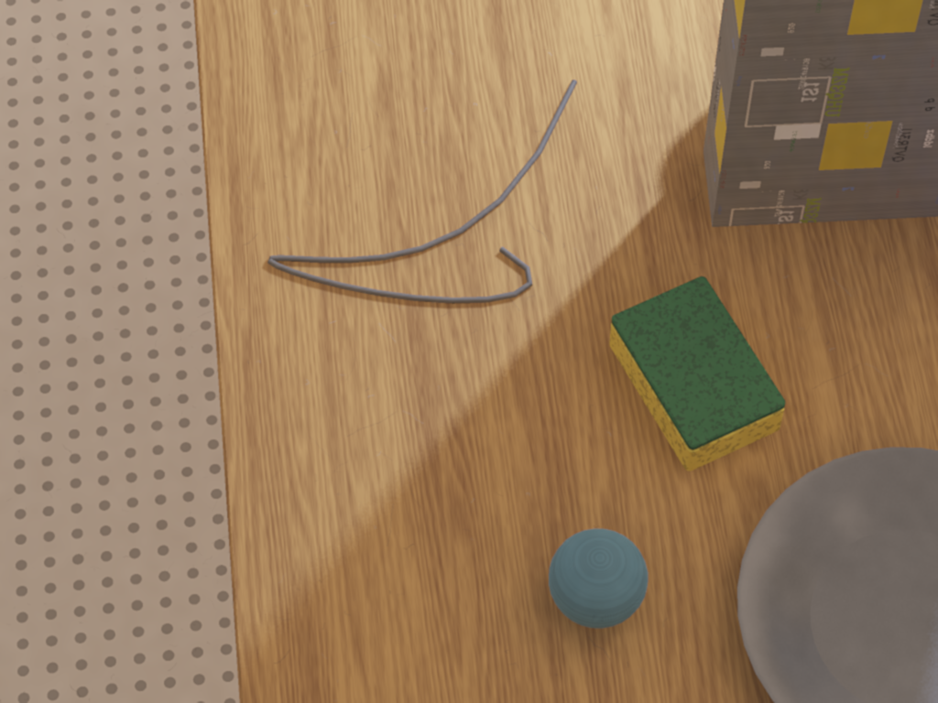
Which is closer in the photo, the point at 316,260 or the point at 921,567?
the point at 921,567

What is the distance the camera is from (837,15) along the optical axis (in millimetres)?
1314

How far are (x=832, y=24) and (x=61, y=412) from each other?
136.8 centimetres

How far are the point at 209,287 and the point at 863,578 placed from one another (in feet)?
4.34

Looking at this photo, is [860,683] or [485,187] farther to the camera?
[485,187]

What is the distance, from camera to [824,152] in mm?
1433

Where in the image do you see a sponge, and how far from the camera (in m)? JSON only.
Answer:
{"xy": [696, 373], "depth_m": 1.411}

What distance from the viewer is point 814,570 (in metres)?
1.38

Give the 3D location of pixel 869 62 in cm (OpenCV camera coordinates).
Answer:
(22.9, -16.5, 135.4)

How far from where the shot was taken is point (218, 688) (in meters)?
2.35

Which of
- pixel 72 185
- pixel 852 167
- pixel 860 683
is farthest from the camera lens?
pixel 72 185

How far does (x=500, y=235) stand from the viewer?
59.07 inches

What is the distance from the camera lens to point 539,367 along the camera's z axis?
145.4 cm

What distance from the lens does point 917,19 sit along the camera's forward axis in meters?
1.32

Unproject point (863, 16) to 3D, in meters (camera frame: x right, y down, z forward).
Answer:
(0.219, -0.186, 1.316)

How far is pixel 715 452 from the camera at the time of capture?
4.626ft

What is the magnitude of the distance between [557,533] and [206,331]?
1.21 m

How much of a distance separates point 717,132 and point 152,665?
1124mm
